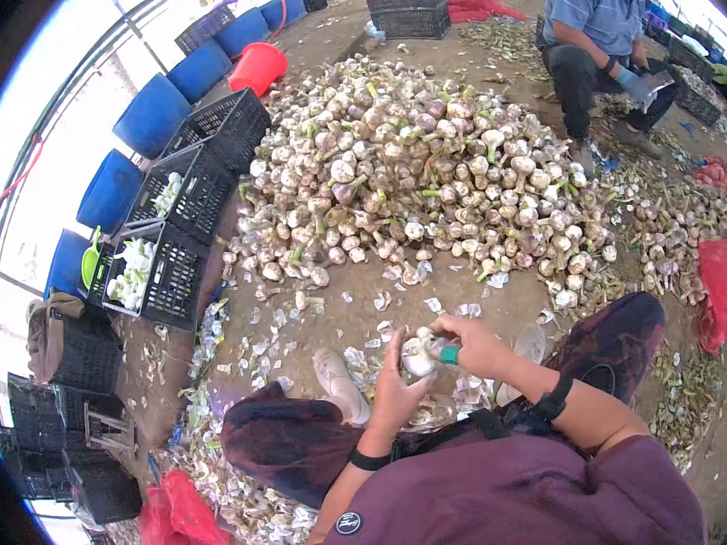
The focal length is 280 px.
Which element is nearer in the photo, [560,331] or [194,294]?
[560,331]

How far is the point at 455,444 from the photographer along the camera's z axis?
0.295 metres

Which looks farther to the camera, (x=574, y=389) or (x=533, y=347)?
(x=533, y=347)

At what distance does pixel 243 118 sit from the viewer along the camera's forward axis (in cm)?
88.2

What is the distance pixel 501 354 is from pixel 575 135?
994 millimetres

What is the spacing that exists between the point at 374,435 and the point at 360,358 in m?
0.419

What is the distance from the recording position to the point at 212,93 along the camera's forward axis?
149.8 centimetres

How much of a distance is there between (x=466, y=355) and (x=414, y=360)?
7.6cm

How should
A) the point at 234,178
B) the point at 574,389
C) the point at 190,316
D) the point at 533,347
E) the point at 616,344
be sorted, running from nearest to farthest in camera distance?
the point at 574,389
the point at 616,344
the point at 533,347
the point at 190,316
the point at 234,178

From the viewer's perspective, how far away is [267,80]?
46.21 inches

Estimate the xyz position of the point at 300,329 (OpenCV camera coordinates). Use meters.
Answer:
(-0.194, 0.171, 0.828)

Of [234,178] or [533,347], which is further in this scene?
[234,178]

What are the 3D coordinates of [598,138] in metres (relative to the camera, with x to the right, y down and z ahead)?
(1.004, -0.607, 0.791)

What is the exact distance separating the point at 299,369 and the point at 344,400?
0.213 metres

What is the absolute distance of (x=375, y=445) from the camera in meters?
0.314

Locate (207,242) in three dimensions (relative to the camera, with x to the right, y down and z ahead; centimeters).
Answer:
(-55.6, -10.6, 87.9)

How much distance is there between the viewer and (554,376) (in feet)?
0.859

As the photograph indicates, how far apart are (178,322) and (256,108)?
0.848 metres

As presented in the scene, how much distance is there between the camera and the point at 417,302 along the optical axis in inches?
30.64

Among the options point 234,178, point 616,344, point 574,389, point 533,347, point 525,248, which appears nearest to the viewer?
point 574,389

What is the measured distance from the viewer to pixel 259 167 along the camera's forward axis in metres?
0.860

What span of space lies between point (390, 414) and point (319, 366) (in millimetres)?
441

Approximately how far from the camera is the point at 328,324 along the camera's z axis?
2.626 ft
